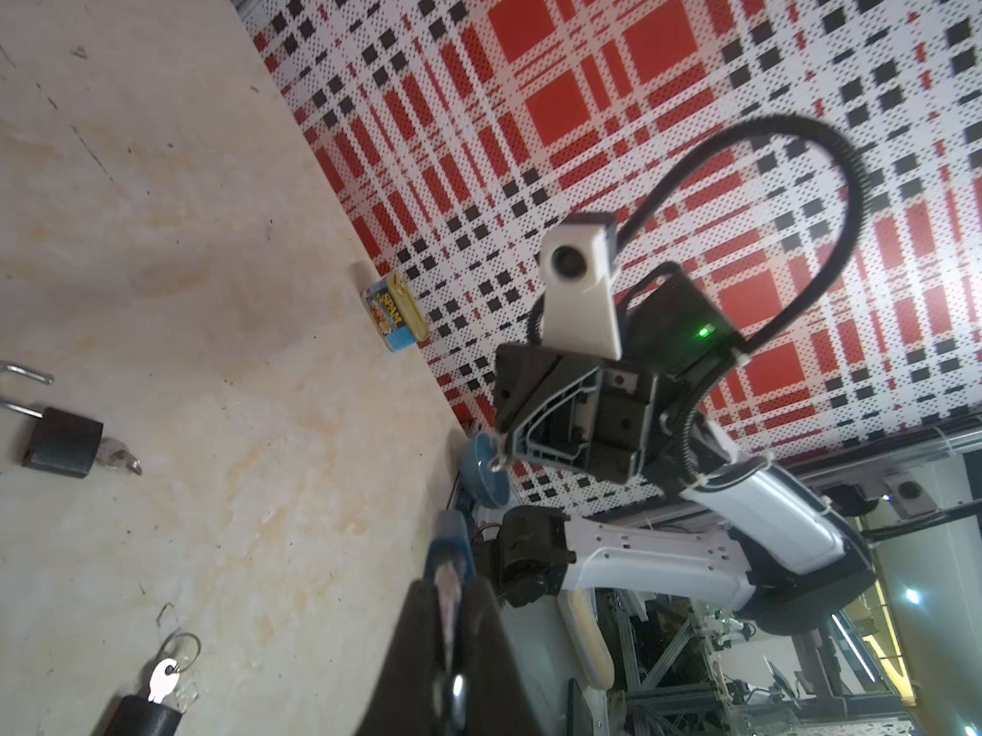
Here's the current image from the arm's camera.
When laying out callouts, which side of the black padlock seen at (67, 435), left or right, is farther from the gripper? Left
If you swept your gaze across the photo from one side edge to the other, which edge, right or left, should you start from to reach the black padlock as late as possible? Right
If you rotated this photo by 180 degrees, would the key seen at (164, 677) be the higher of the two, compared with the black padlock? Yes
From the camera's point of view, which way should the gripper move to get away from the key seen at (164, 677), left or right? Right
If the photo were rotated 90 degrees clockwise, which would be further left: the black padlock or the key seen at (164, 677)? The key
